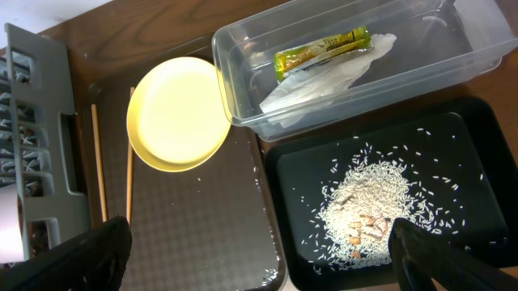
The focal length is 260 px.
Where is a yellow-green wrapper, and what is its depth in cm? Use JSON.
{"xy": [338, 44], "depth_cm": 35.8}
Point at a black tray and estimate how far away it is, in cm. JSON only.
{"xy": [473, 153], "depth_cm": 32.1}
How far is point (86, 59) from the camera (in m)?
0.51
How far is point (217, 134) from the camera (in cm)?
40.8
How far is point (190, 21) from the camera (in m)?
0.46
